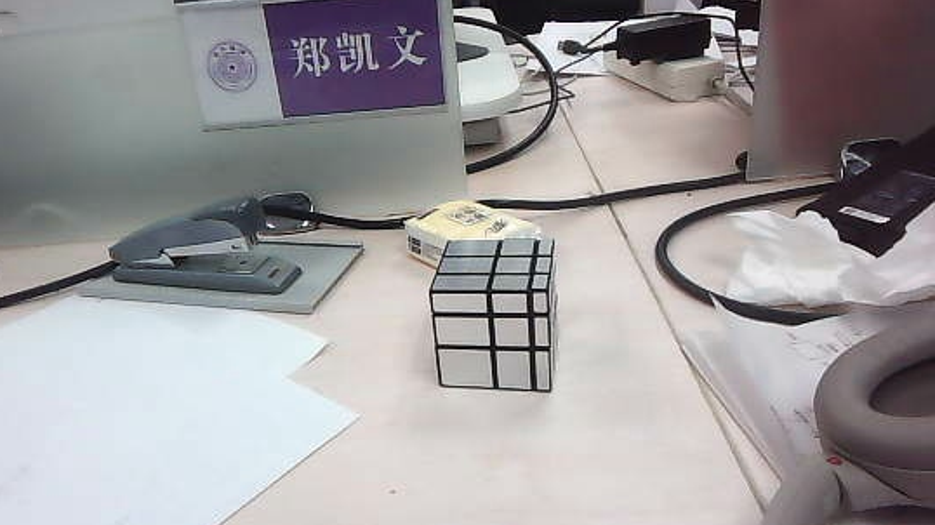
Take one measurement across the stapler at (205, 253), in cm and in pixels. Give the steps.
Actual span ≈ 5.4 cm
Endpoints: (205, 209), (205, 289)
Span in pixels = 289 - 209 = 80 px
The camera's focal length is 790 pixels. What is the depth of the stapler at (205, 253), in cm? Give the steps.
Depth = focal length · actual span / span in pixels = 790 · 5.4 / 80 = 53.3 cm
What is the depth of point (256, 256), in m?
0.54
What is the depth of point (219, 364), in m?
0.45
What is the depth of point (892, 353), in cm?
31.0
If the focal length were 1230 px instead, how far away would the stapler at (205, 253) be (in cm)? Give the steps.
Depth = focal length · actual span / span in pixels = 1230 · 5.4 / 80 = 83.0 cm
